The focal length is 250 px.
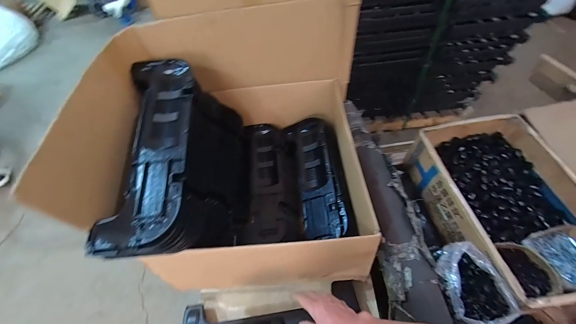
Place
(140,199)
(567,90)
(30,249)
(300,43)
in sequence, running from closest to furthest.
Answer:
1. (140,199)
2. (300,43)
3. (567,90)
4. (30,249)

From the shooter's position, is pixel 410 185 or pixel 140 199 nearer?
pixel 140 199

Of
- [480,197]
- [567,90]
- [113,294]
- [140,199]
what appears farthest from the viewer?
[113,294]

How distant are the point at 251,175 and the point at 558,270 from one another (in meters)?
0.910

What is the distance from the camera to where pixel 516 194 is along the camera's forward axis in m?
0.792

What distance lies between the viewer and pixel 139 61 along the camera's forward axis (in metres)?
0.668

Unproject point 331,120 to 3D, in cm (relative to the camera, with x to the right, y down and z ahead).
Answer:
(15.7, -15.2, 90.0)

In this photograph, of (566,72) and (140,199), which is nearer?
(140,199)

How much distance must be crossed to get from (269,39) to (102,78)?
42.8 centimetres

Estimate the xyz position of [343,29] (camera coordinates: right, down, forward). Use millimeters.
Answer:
(158, -375, 702)

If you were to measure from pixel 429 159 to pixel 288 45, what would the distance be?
0.553 meters

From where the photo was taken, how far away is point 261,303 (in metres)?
0.731

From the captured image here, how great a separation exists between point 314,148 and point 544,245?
71.9cm

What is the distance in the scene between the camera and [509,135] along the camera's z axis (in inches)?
34.38

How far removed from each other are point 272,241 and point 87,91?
0.570 m

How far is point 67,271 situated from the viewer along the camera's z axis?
1.465m

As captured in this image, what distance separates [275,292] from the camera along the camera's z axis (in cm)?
73.5

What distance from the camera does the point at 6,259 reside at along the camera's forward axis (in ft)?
5.129

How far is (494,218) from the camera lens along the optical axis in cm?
77.6

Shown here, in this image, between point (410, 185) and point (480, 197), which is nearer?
point (480, 197)

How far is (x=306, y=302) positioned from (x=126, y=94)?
2.202ft

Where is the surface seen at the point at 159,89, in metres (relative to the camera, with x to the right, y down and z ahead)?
(-0.325, -0.184, 0.630)

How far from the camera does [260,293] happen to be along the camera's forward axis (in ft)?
2.439
